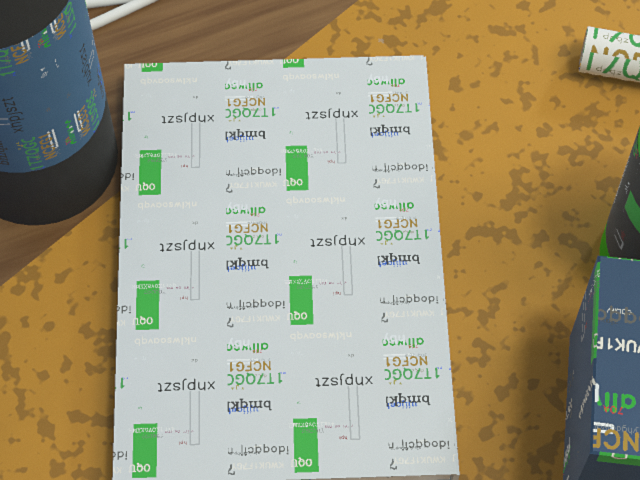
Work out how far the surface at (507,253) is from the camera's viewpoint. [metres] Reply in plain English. 0.583 meters, roughly.
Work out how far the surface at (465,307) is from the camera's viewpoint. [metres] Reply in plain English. 0.573 meters, roughly.
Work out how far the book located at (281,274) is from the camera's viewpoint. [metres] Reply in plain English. 0.565 meters, roughly.
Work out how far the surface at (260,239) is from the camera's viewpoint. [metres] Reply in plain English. 0.572 meters, roughly.
